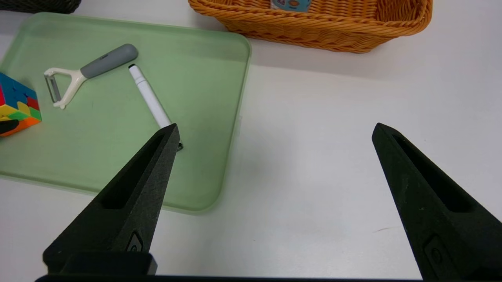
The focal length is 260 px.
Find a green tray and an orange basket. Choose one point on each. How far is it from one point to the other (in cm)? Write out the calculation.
Green tray: pixel (70, 152), depth ≈ 35.2 cm
Orange basket: pixel (346, 26), depth ≈ 29.5 cm
Gap across the image ≈ 39.3 cm
Depth gap = 35.2 − 29.5 = 5.7 cm
Distance = √(gap across the image² + depth gap²) = √(39.3² + 5.7²) = 39.7 cm
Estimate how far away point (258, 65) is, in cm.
38.2
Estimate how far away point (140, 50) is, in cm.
39.9
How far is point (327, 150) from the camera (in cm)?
33.7
